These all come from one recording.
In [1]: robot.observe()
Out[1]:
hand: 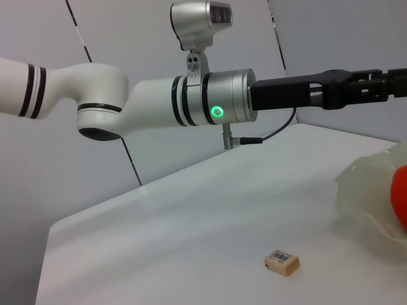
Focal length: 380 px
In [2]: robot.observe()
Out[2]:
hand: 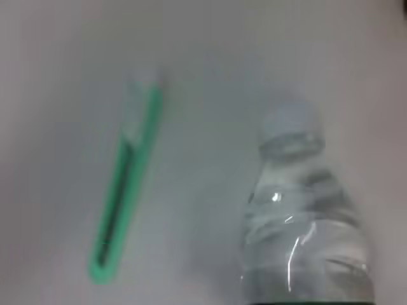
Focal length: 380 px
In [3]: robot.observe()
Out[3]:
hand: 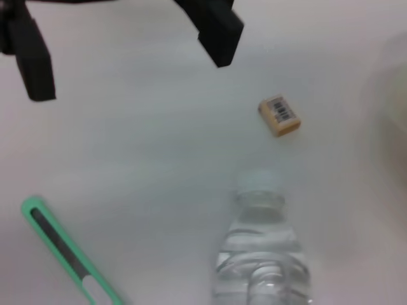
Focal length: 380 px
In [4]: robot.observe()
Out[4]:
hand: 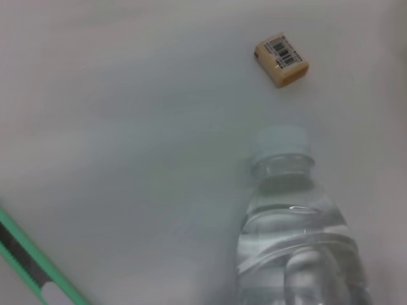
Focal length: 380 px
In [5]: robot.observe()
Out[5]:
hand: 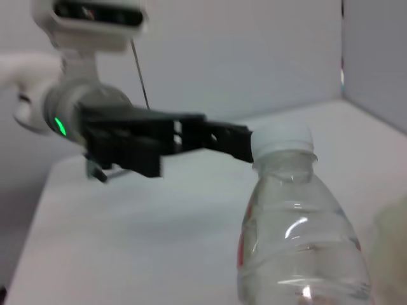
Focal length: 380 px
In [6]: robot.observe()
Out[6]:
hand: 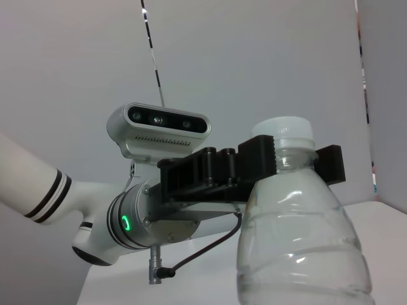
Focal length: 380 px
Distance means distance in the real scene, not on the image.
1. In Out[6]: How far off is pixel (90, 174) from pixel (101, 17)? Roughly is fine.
~0.29 m
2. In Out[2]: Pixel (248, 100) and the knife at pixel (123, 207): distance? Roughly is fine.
I get 0.10 m.
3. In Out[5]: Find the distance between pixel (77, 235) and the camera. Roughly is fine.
Estimated at 0.52 m.
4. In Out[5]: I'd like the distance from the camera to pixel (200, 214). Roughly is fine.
Pixel (200, 214) sits about 0.52 m away.
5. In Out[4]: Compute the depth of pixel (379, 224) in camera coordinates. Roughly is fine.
About 0.22 m from the camera.
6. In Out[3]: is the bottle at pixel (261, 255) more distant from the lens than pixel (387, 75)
Nope.
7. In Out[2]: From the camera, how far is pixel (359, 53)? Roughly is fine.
Its depth is about 0.22 m.
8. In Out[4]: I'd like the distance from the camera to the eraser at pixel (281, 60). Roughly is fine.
0.25 m from the camera.
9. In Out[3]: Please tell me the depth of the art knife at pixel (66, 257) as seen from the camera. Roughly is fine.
0.27 m from the camera.
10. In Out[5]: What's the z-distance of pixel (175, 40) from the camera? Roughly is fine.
Depth: 0.72 m.
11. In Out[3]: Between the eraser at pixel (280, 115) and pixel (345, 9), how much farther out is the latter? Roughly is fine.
My estimate is 0.07 m.
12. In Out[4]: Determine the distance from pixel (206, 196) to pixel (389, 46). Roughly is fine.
That's roughly 0.17 m.
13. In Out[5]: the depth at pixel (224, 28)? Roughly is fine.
Roughly 0.72 m.
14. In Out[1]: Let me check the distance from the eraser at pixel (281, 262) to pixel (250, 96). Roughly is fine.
Close to 0.18 m.
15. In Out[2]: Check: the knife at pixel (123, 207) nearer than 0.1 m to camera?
Nope.
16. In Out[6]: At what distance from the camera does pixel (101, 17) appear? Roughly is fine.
Approximately 0.70 m.
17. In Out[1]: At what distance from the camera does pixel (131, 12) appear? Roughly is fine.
Looks like 0.78 m.
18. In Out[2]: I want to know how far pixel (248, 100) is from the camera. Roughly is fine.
It's about 0.23 m away.
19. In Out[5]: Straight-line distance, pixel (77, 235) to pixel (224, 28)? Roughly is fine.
They're about 0.45 m apart.
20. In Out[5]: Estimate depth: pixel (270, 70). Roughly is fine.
Somewhere near 0.77 m.
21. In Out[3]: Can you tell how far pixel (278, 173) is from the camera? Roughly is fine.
About 0.31 m from the camera.
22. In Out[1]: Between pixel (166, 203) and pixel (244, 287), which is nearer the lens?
That's pixel (244, 287).
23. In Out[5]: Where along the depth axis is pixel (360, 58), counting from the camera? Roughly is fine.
0.72 m, roughly.
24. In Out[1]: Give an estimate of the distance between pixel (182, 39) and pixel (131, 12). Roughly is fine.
Roughly 0.42 m in a straight line.
